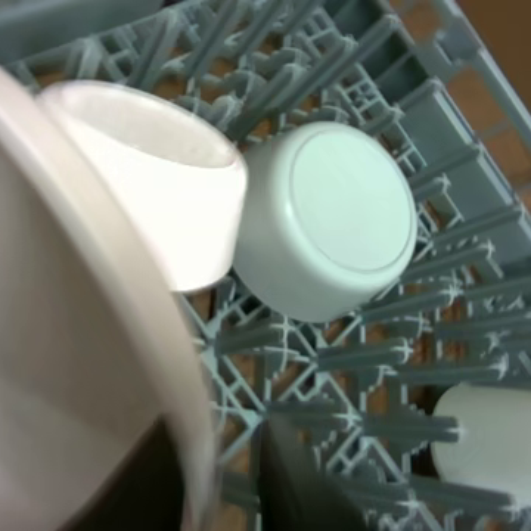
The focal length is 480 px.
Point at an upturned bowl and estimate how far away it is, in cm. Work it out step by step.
Position in the image: (341, 213)
Endpoints: (315, 321), (340, 124)
Apparent size = √((340 - 315)² + (321 - 124)²) = 199 px
True size ≈ 11.0 cm
Distance from the camera = focal length × true size / apparent size = 480 × 11.0 / 199 = 26.5 cm
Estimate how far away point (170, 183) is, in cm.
18.0
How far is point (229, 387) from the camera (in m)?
0.282
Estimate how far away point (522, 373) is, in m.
0.394
